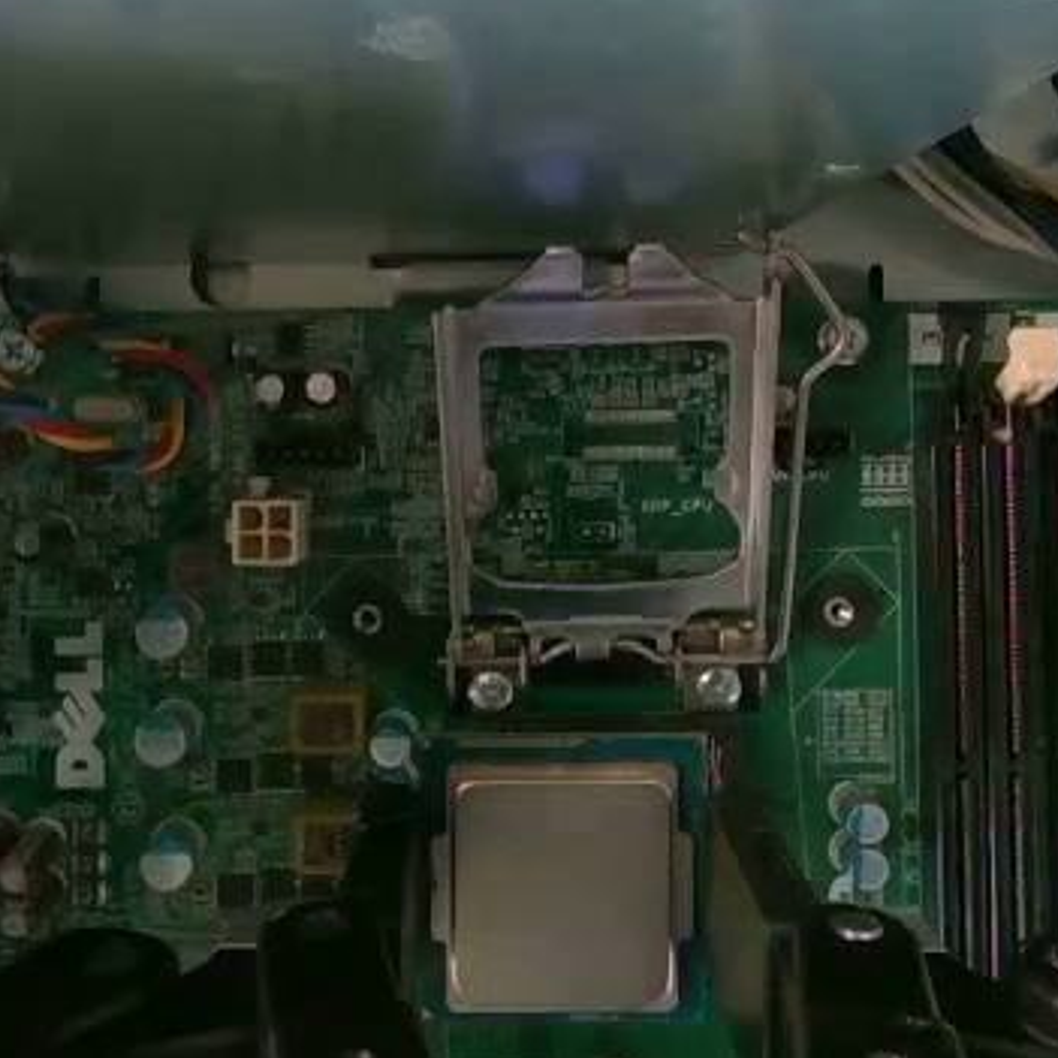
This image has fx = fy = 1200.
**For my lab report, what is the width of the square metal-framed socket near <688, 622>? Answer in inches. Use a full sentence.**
The true width of the square metal-framed socket near <688, 622> is 1.9 in.

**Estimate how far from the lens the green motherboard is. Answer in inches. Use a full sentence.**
From the look of it, the green motherboard is 7.5 in from the camera.

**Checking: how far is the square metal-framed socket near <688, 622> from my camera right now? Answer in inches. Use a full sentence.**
Seen from the camera, the square metal-framed socket near <688, 622> lies at a depth of 7.4 in.

